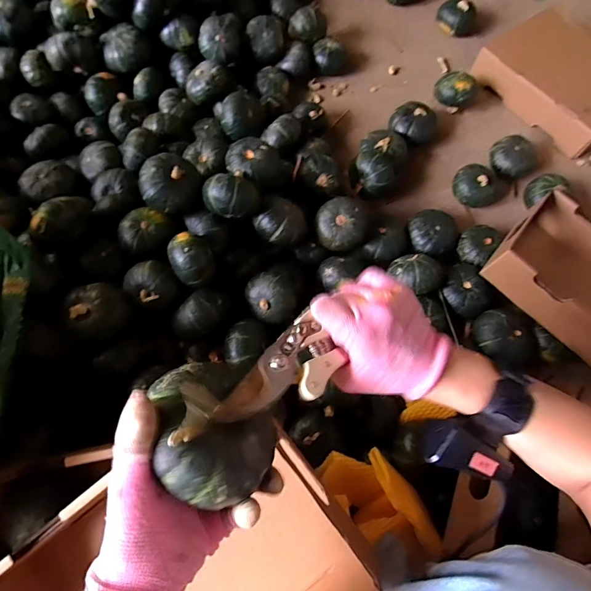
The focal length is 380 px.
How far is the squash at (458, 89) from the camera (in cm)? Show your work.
Endpoints: (433, 88), (477, 88)
Actual size ≈ 9.2 cm
Apparent size = 477 - 433 = 44 px
Distance from the camera = focal length × actual size / apparent size = 380 × 9.2 / 44 = 79.5 cm
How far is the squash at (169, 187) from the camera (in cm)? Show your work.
Endpoints: (138, 182), (201, 182)
Actual size ≈ 9.7 cm
Apparent size = 201 - 138 = 63 px
Distance from the camera = focal length × actual size / apparent size = 380 × 9.7 / 63 = 58.5 cm
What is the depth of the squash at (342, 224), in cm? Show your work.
Endpoints: (342, 196), (342, 252)
Actual size ≈ 9.5 cm
Apparent size = 252 - 196 = 56 px
Distance from the camera = focal length × actual size / apparent size = 380 × 9.5 / 56 = 64.5 cm
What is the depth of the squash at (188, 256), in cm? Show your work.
Endpoints: (175, 235), (206, 282)
Actual size ≈ 8.1 cm
Apparent size = √((206 - 175)² + (282 - 235)²) = 56 px
Distance from the camera = focal length × actual size / apparent size = 380 × 8.1 / 56 = 55.0 cm
